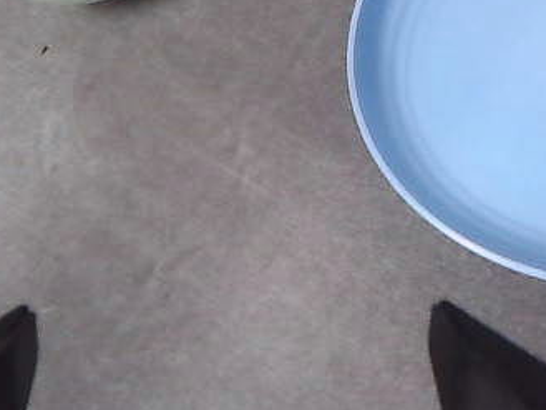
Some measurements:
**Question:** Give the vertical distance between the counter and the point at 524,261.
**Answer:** 1.6 centimeters.

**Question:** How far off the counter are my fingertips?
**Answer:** 19.0 centimeters.

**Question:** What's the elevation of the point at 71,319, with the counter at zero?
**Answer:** 0.0 centimeters.

